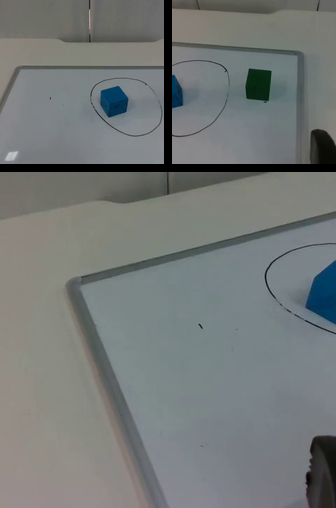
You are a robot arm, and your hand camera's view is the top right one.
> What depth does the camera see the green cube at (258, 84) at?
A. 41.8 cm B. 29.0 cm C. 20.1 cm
A
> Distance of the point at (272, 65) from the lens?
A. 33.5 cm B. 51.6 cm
B
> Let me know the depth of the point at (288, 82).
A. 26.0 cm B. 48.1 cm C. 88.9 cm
B
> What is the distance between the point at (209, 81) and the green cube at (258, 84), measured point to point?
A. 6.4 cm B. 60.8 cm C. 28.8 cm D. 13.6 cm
D
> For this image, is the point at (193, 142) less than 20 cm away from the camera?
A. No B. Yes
A
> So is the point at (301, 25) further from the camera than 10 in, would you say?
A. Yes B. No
A
